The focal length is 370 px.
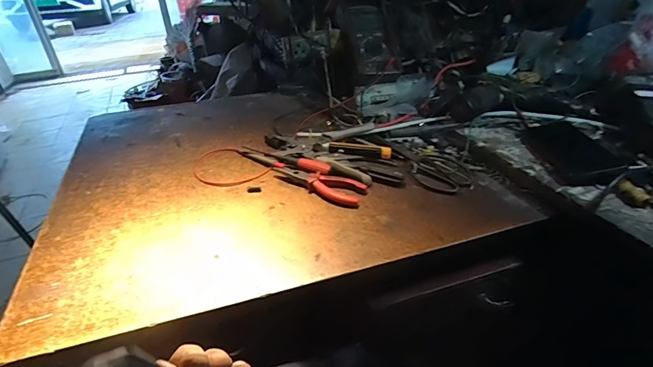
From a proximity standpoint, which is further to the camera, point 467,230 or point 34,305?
point 467,230

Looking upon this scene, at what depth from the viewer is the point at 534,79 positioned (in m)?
0.79

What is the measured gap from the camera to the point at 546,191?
51.9 cm

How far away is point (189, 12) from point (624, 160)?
2615 millimetres

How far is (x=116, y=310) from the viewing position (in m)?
0.38

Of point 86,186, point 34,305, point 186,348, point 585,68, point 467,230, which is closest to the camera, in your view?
point 186,348

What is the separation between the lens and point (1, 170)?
7.376ft

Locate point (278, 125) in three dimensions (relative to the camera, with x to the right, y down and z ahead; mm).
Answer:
(-95, -117, 752)

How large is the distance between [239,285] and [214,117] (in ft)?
1.62

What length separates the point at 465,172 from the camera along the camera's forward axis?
0.60 m

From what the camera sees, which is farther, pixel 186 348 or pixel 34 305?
pixel 34 305

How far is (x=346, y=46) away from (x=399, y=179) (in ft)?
1.23

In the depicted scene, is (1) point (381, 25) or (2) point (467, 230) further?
(1) point (381, 25)

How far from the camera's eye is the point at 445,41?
0.91 metres

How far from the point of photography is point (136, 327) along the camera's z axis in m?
0.36

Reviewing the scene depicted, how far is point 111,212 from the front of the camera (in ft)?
1.69

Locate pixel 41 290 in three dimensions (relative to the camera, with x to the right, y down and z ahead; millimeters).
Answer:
(-306, 114, 402)

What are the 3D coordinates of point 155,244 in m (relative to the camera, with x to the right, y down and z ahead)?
(-0.210, 0.076, 0.462)

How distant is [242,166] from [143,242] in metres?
0.21

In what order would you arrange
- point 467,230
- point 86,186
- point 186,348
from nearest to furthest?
point 186,348 < point 467,230 < point 86,186

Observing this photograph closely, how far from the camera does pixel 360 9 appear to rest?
33.69 inches

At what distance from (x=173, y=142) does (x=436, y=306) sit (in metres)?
0.62

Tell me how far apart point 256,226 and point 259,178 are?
0.12 m
